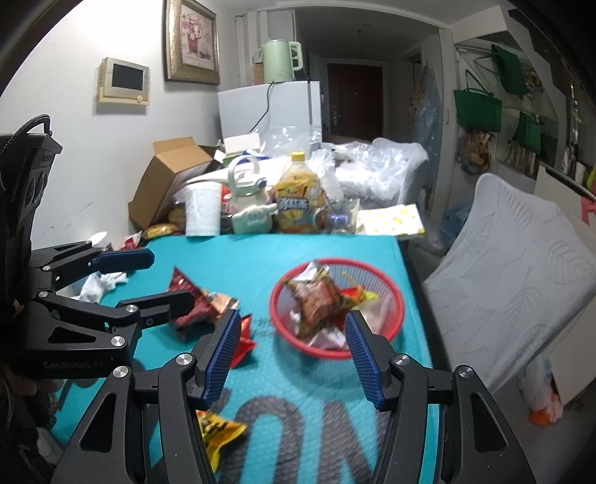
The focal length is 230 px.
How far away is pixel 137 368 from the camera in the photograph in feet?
0.846

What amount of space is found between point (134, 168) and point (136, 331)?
0.719 m

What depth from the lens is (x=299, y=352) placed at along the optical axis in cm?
29.2

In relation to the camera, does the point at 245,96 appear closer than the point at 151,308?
No

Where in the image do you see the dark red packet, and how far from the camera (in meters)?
(205, 309), 0.304 meters

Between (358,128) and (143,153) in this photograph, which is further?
(358,128)

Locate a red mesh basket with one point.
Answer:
(395, 294)

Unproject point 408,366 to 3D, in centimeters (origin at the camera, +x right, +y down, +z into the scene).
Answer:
(4.2, 4.1, 6.9)

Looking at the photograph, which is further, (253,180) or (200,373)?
(253,180)

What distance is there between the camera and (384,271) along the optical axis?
0.398 meters

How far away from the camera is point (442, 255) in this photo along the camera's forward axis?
61.44 inches

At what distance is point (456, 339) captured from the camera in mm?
428

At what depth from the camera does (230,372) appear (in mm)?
267

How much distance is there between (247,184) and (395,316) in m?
0.387

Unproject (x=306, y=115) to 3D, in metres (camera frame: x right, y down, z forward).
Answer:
(0.062, -0.662, 0.953)

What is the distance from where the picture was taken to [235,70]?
1.215 meters

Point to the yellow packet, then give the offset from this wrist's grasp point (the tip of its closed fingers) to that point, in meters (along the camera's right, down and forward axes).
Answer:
[217,432], offset (-0.080, 0.149, 0.048)

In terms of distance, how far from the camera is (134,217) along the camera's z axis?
580 mm

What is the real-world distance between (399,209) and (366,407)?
0.460m

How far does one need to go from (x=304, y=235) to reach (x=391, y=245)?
0.617ft
